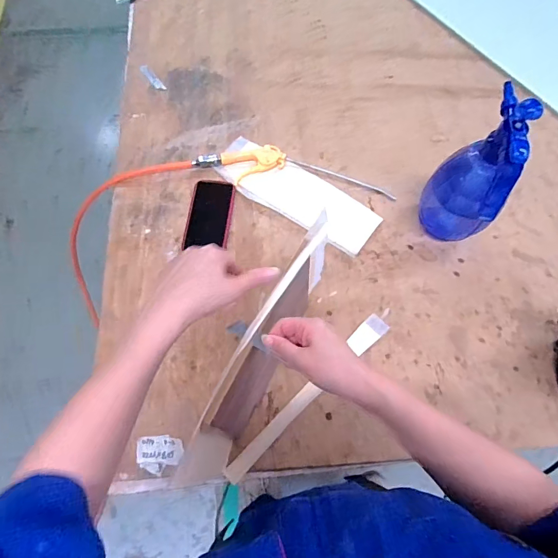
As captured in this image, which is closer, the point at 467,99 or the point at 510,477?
the point at 510,477

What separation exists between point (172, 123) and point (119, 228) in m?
0.271

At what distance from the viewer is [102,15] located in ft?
6.457

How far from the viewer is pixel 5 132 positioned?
69.88 inches

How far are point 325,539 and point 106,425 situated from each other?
0.184 meters

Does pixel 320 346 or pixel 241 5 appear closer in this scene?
pixel 320 346

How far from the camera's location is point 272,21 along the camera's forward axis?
0.990 metres

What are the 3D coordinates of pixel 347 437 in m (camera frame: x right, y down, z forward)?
(0.108, 0.252, 0.625)

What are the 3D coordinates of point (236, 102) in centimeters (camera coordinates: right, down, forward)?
(-9.7, -40.2, 89.7)

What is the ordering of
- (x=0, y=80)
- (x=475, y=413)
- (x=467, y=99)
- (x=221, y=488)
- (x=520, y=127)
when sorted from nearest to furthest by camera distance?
(x=520, y=127), (x=475, y=413), (x=467, y=99), (x=221, y=488), (x=0, y=80)

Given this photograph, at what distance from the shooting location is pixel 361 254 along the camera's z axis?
2.444ft

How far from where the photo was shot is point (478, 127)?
855 millimetres

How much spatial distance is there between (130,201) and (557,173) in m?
0.879

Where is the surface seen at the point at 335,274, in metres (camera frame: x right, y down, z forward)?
(0.104, -0.008, 0.723)

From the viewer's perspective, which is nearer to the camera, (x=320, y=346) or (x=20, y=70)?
(x=320, y=346)

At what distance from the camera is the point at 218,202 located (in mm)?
782

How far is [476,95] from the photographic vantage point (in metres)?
0.863

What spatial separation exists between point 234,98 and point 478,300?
2.214 ft

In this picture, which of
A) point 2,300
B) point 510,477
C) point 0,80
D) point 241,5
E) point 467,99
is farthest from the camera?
point 0,80

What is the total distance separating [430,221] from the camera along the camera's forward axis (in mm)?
716

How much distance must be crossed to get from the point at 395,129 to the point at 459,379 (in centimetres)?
53.4

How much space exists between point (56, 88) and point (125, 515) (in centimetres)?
178.5

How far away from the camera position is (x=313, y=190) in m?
0.801
